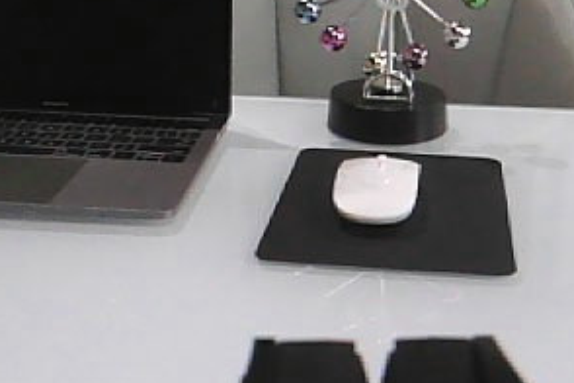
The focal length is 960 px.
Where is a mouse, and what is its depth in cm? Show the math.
Position in the image: (379, 192)
Opposite edges: (332, 189), (418, 189)
Apparent size = 418 − 332 = 86 px
True size ≈ 5.9 cm
Distance from the camera = focal length × true size / apparent size = 960 × 5.9 / 86 = 65.9 cm
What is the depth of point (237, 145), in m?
0.795
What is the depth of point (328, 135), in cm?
82.6
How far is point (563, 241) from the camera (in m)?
0.640
